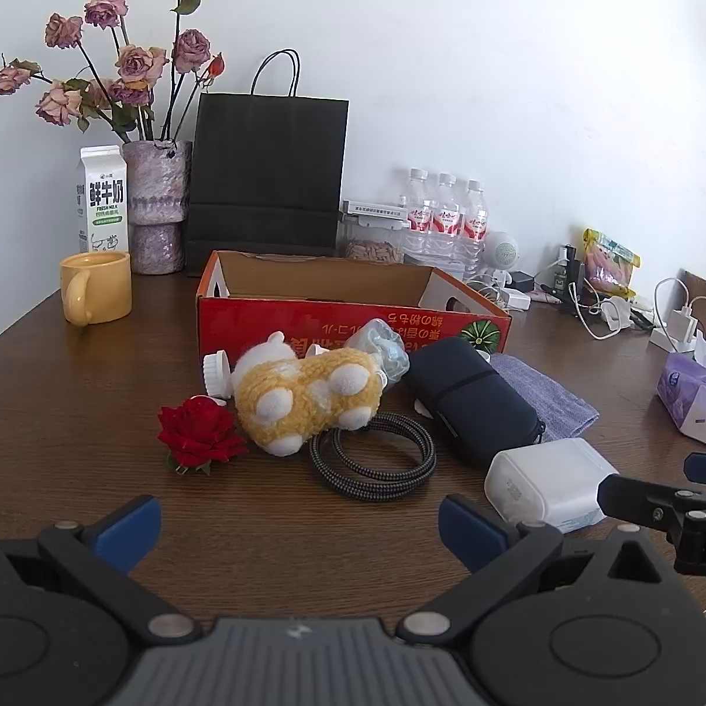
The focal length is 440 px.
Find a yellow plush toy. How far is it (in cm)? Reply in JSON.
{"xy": [303, 398], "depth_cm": 28.5}
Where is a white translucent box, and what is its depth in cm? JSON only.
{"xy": [546, 482], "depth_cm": 24.0}
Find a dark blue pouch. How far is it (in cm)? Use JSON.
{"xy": [470, 392], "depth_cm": 33.7}
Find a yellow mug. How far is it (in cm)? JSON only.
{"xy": [96, 286], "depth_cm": 48.3}
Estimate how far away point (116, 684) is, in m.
0.043
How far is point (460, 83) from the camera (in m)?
0.682
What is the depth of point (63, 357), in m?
0.422
